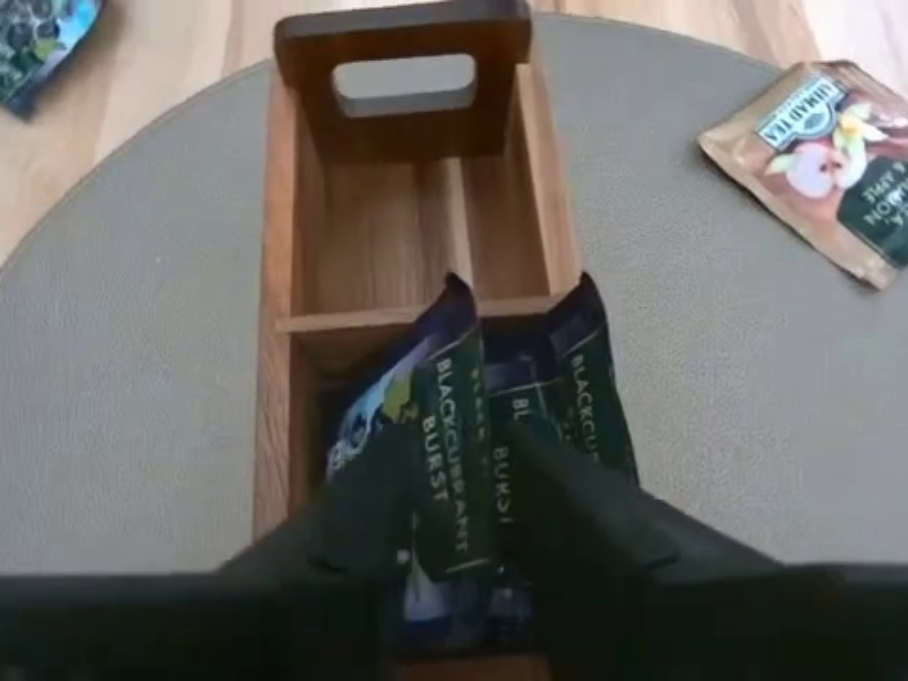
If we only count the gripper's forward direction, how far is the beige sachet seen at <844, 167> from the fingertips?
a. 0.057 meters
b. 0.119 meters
b.
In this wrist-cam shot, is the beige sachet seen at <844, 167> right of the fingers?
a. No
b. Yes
b.
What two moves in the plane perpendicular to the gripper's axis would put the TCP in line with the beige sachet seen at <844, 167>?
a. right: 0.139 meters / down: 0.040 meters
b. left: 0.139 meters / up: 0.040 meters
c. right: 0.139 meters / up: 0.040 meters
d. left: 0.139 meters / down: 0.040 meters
c.
